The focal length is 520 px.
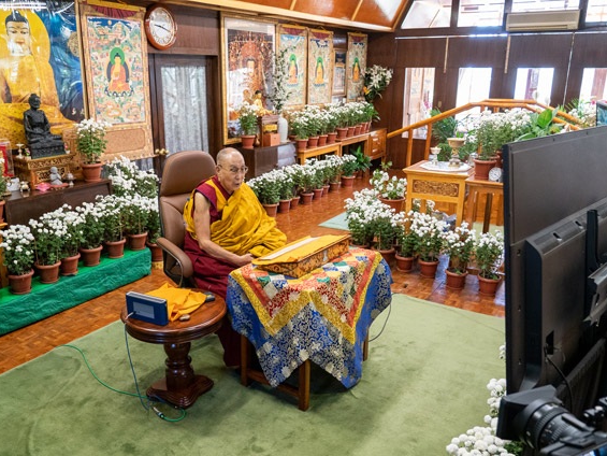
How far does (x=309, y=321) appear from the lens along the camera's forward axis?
2.63 m

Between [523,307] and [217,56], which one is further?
[217,56]

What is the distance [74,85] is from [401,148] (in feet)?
22.8

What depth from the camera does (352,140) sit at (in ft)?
29.3

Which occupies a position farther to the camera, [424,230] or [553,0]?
[553,0]

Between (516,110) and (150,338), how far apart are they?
4.05 metres

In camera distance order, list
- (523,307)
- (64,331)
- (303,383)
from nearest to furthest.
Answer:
(523,307), (303,383), (64,331)

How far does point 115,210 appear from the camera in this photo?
14.7 feet

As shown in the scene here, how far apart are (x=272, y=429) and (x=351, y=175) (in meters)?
6.41

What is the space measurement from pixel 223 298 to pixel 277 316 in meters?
0.56

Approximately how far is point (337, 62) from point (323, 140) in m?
1.92

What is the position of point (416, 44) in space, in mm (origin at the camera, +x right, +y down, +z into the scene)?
(2071, -3376, 9728)

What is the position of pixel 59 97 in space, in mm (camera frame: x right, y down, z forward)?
(-2266, -1213, 4734)

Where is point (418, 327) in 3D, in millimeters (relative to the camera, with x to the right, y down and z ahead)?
(837, 726, 3858)

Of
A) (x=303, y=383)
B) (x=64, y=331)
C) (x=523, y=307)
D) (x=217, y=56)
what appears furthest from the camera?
(x=217, y=56)

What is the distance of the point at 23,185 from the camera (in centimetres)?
425

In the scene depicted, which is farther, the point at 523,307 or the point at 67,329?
the point at 67,329

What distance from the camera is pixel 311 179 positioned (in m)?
7.29

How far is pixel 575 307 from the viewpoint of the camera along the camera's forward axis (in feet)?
3.41

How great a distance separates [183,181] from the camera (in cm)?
358

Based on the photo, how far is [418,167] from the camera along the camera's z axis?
5324mm

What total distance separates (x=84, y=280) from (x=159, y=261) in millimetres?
933

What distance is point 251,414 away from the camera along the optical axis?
110 inches
